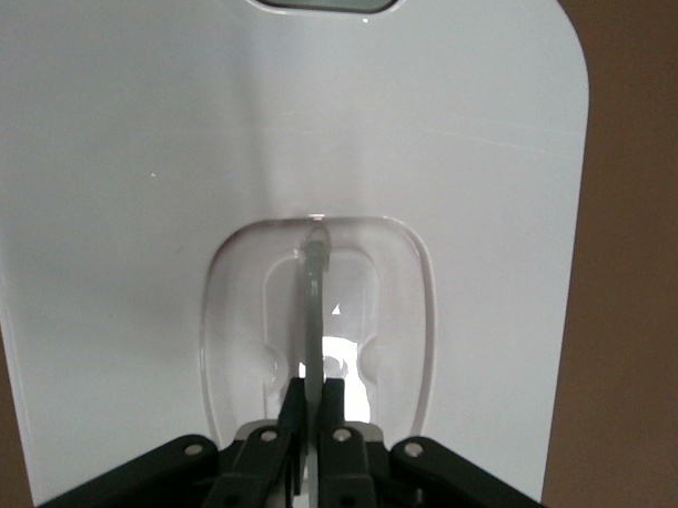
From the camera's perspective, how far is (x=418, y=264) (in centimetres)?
19.6

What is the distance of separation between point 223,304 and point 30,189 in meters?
0.083

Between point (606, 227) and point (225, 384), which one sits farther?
point (606, 227)

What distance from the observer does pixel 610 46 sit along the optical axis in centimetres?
34.9

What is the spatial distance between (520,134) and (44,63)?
0.619 ft

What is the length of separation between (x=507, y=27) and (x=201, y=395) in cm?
20.5

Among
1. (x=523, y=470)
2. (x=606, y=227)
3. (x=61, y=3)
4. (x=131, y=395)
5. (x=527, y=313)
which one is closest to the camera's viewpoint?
(x=61, y=3)

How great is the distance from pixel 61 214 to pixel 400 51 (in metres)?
0.146

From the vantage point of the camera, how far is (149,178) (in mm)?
167

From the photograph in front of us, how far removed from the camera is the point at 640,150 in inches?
14.56

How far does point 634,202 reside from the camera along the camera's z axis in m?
0.375

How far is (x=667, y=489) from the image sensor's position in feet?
1.397

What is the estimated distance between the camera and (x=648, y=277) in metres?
0.386

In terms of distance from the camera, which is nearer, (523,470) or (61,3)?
(61,3)

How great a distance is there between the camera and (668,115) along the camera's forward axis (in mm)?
369

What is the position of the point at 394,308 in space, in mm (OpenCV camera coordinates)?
(26, 25, 199)

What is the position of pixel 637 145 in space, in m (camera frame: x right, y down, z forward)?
(0.259, -0.094, 0.369)

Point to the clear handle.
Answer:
[314,268]
